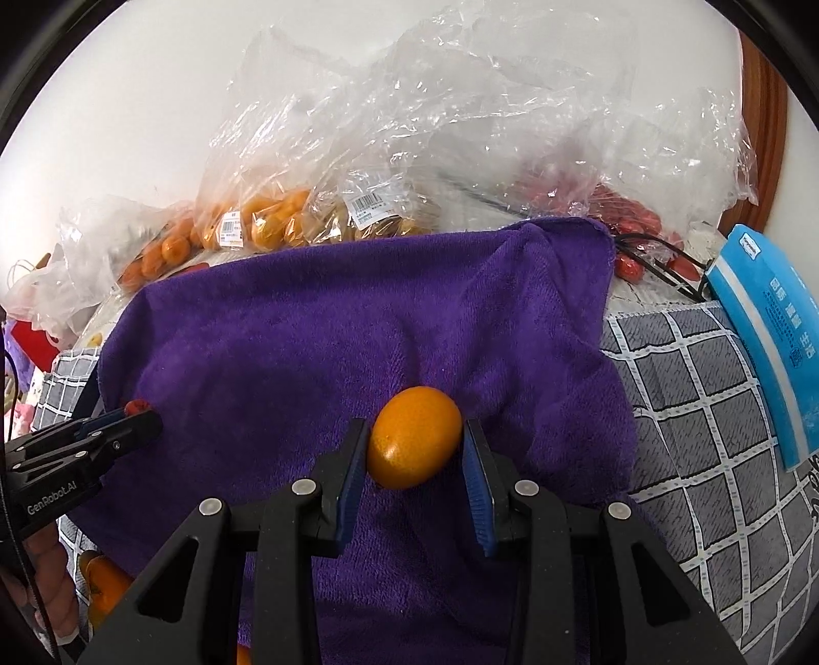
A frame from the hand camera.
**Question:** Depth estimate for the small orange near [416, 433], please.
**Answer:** Roughly 10.4 cm.

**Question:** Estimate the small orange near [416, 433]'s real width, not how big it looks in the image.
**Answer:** Roughly 3.0 cm.

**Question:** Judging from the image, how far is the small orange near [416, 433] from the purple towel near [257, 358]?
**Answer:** Roughly 12.5 cm.

